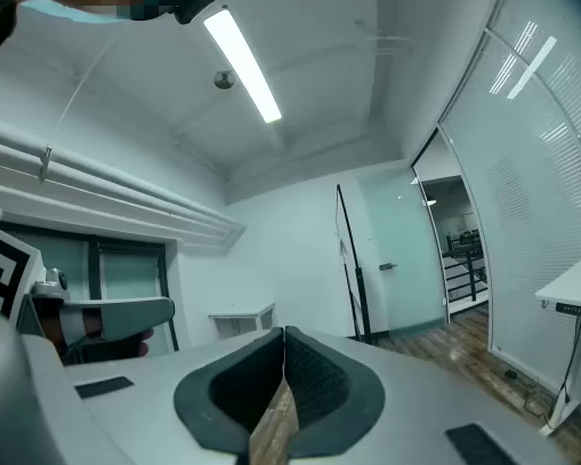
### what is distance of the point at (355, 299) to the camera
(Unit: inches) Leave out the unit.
86.6

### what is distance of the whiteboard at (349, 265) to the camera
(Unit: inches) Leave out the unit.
90.3

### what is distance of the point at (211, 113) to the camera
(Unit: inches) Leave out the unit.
79.5

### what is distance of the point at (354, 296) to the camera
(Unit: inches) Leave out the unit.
87.1

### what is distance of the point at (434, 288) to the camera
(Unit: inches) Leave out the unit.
76.8

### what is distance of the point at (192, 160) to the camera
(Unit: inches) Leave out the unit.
96.3

